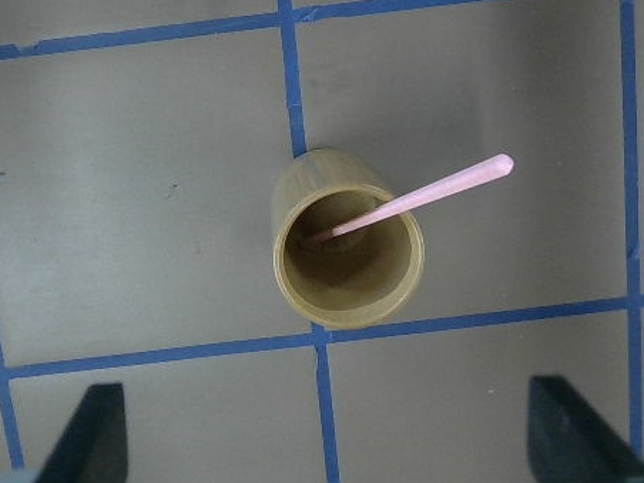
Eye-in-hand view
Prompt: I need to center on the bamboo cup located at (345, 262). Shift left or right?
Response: It's right for the bamboo cup located at (345, 262).

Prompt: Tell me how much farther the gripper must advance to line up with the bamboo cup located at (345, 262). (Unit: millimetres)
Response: 285 mm ahead.

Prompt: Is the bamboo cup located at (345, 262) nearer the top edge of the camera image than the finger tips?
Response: Yes.

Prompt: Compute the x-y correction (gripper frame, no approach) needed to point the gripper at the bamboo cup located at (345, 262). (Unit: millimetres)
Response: Move the gripper 36 mm right and 41 mm down.

